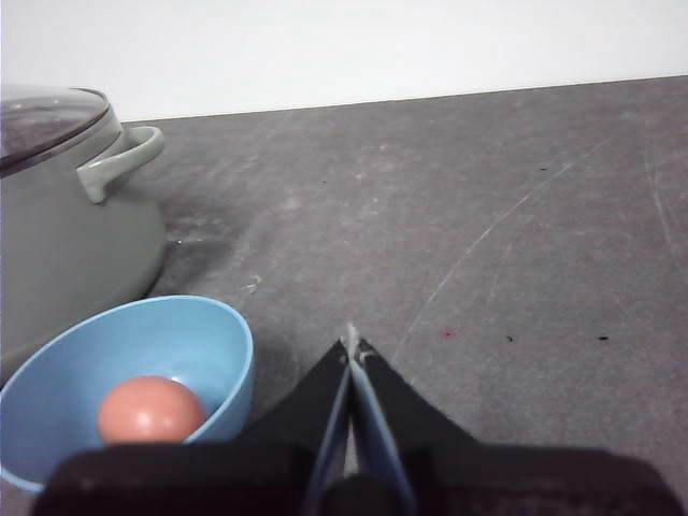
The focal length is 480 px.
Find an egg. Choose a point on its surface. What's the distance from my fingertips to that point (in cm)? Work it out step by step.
Where the fingertips would meet: pixel (352, 350), depth ≈ 13.4 cm
Egg: pixel (146, 409), depth ≈ 23.9 cm
Forward = object depth - fingertip depth = 23.9 - 13.4 = 10.5 cm
Right of the fingertips ≈ -10.1 cm
Down from the fingertips ≈ 4.9 cm
Total distance = sqrt(forward^2 + right^2 + down^2) = sqrt(10.5^2 + (-10.1)^2 + 4.9^2) = 15.4 cm
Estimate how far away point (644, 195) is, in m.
0.411
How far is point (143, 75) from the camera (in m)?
0.782
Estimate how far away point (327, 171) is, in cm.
54.7
